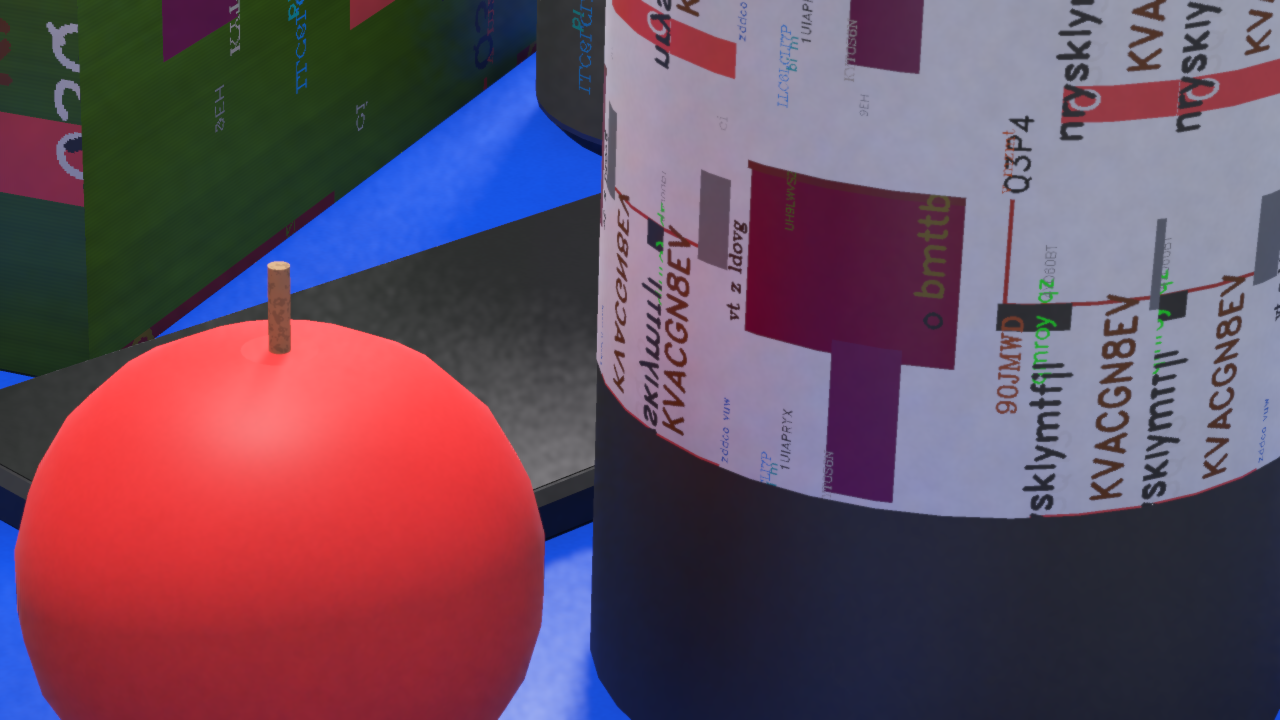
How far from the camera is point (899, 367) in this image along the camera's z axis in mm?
404

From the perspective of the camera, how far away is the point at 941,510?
1.343 feet

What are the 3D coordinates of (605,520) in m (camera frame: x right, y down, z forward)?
(-0.004, 0.020, 0.446)

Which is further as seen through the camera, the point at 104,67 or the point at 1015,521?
the point at 104,67

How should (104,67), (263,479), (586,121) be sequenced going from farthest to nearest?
(586,121) → (104,67) → (263,479)

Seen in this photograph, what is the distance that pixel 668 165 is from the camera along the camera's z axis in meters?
0.413

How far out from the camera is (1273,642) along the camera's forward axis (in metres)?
0.442

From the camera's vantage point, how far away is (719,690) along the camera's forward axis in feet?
1.413

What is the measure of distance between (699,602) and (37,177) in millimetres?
141

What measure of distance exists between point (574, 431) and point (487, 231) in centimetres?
7.4

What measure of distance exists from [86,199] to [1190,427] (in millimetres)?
179

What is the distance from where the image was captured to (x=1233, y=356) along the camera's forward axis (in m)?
0.412

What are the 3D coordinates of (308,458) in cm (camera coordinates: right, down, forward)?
(-3.6, 1.1, 39.4)

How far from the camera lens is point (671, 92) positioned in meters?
0.410

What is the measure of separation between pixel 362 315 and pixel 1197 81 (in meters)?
0.177

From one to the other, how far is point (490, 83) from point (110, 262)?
138 millimetres

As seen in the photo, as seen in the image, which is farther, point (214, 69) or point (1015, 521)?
point (214, 69)

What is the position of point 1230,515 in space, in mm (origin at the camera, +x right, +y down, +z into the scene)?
(68, 18, 422)

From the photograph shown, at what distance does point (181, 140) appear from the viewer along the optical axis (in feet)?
1.784

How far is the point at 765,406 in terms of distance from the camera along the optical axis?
0.413 m

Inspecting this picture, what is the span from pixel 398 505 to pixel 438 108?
246 millimetres

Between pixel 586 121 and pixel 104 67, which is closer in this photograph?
pixel 104 67

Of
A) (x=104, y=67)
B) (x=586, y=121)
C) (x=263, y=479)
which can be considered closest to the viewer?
(x=263, y=479)
